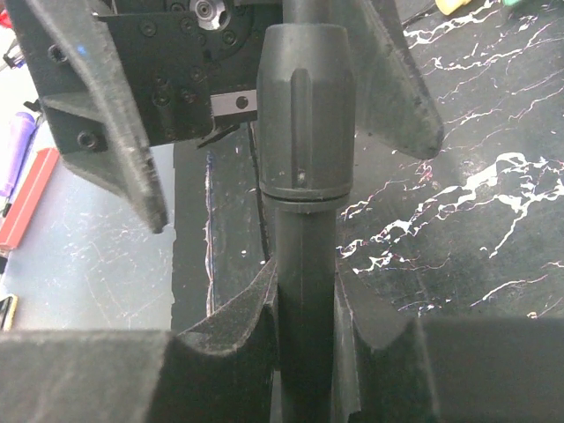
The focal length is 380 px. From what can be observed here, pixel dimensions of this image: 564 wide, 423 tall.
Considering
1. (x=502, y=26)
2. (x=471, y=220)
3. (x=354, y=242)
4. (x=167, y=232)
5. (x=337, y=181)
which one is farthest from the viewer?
(x=167, y=232)

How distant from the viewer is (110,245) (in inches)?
21.20

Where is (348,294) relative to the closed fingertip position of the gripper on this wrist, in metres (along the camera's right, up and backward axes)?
(0.007, -0.001, 0.050)

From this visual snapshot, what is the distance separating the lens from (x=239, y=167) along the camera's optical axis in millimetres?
471

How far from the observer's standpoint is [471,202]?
292 mm

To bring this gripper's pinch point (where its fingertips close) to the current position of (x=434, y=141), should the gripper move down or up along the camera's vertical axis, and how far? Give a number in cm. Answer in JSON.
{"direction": "up", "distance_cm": 4.4}

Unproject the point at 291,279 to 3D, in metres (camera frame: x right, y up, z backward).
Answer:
(0.003, -0.019, -0.105)

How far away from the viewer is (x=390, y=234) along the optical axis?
12.51 inches

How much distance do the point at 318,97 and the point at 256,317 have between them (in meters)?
0.051

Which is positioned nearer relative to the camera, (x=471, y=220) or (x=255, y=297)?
(x=255, y=297)

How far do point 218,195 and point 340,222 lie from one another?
0.174 m

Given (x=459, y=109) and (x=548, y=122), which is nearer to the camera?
(x=548, y=122)

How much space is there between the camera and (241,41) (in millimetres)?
178

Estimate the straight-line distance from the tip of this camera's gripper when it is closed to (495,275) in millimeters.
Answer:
181

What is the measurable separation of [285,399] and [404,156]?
0.280 metres

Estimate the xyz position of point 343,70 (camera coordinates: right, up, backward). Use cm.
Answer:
(1.4, 3.2, -8.7)

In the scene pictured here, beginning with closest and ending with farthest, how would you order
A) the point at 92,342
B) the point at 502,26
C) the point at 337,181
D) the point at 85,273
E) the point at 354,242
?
the point at 92,342, the point at 337,181, the point at 354,242, the point at 502,26, the point at 85,273

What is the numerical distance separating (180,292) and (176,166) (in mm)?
194

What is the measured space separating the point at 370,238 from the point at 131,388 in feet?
1.014

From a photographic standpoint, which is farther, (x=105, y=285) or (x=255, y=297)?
(x=105, y=285)

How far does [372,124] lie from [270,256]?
25.5 cm

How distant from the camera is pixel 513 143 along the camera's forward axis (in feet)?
0.971

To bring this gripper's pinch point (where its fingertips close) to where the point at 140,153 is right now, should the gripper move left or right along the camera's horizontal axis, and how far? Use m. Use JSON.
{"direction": "left", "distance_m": 0.046}

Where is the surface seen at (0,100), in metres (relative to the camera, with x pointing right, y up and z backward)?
(-0.768, 0.303, -1.106)

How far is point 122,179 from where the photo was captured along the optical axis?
12.8 centimetres

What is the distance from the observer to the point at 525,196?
0.272 m

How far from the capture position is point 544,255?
24.7cm
